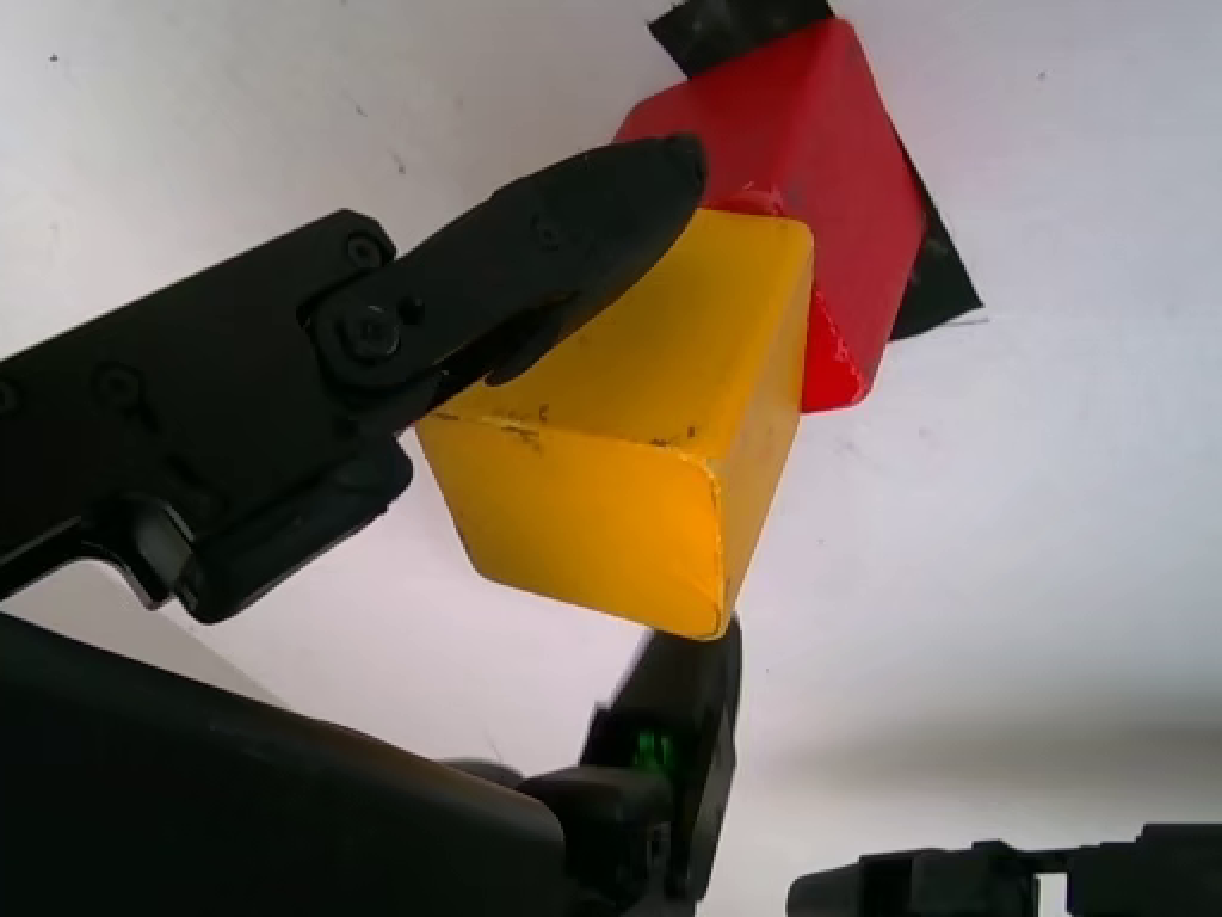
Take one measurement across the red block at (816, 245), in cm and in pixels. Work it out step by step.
Physical size ≈ 6.2 cm
Edges: (726, 66), (877, 367)
Size in the image = √((877 − 726)² + (367 − 66)²) = 337 px
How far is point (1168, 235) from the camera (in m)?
0.165
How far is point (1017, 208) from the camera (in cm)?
17.2
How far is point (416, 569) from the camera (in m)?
0.417
